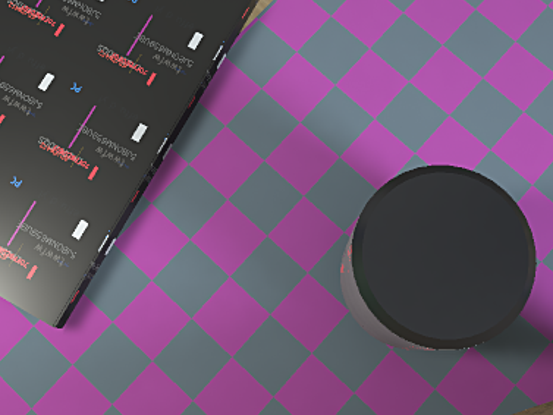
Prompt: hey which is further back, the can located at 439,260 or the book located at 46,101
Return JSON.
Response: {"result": "book"}

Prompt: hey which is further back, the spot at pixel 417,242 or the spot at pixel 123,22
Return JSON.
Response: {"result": "spot at pixel 123,22"}

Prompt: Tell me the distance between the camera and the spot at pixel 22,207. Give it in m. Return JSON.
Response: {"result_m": 0.440}

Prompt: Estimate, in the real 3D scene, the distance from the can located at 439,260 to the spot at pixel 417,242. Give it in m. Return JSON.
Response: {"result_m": 0.011}

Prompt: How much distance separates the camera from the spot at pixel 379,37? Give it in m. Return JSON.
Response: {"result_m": 0.466}

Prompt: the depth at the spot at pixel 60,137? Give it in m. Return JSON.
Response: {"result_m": 0.446}

